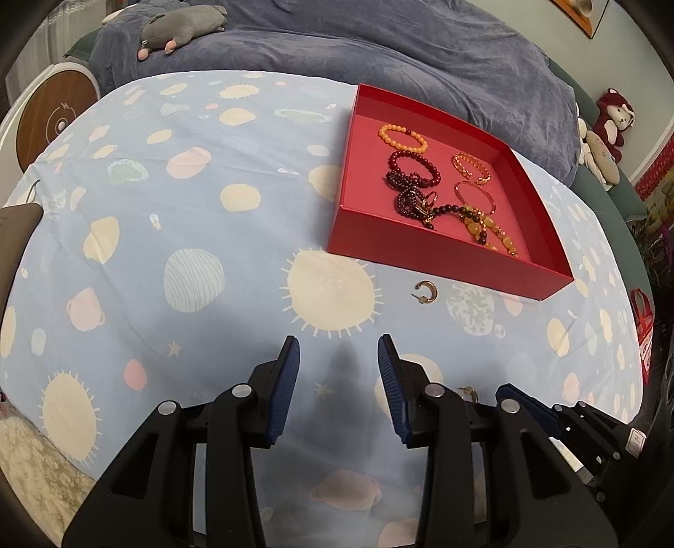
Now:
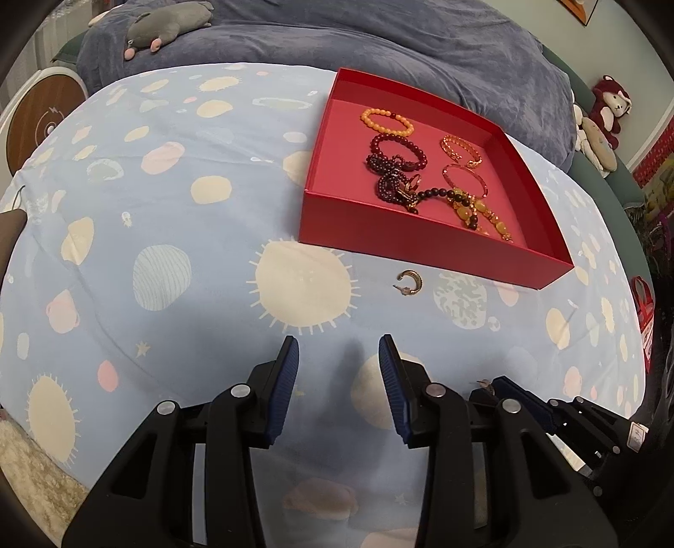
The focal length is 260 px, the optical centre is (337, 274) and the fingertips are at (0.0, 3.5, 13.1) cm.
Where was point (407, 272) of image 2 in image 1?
[424, 283]
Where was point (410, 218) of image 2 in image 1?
[427, 233]
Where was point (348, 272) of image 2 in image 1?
[372, 282]
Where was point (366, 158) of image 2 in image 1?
[385, 174]
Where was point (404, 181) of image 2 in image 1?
[421, 198]
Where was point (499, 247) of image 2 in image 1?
[506, 261]
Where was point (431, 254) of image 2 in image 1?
[445, 267]
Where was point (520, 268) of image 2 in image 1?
[524, 280]
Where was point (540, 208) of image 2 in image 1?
[543, 223]
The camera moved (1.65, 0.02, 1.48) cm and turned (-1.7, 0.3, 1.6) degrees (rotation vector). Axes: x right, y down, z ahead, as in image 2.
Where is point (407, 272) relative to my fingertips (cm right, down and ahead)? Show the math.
Match in image 1: (424, 283)
Lens distortion: too large to triangulate
Depth by eye ≈ 17.8 cm
Right of the camera = (x - centre x) * depth / focal length = (407 - 337) * 17.8 / 260 = 4.8 cm
Down from the camera = (y - centre y) * depth / focal length = (272 - 274) * 17.8 / 260 = -0.1 cm
From the fingertips = (right, down, depth) - fingertips = (4.8, -0.1, 17.8) - (0.0, 3.5, 13.1) = (4.8, -3.6, 4.7) cm
Would the fingertips close on that exact spot? no
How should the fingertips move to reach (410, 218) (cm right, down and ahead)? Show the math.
Match in image 1: (427, 233)
Lens distortion: too large to triangulate
Depth by eye ≈ 14.0 cm
Right of the camera ≈ 4.1 cm
Down from the camera ≈ -3.1 cm
From the fingertips = (right, down, depth) - fingertips = (4.1, -3.1, 14.0) - (0.0, 3.5, 13.1) = (4.1, -6.6, 0.9) cm
Would the fingertips close on that exact spot? no
